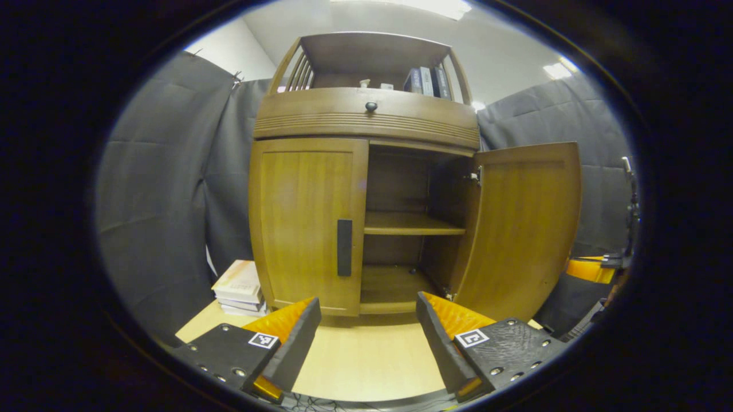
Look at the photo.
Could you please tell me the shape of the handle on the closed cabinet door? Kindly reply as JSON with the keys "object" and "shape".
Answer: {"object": "handle on the closed cabinet door", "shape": "rectangular"}
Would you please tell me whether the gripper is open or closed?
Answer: The gripper is open.
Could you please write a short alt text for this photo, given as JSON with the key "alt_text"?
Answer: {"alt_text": "Wide-angle view from a gripper facing a wooden cabinet on a light tabletop, with dark curtains on both sides."}
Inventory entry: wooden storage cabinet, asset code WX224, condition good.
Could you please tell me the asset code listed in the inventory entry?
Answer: Asset code WX224
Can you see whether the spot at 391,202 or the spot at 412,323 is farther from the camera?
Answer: the spot at 391,202
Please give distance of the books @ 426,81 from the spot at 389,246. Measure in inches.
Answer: 31.8 in
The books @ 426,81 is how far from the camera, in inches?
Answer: 18.8 in
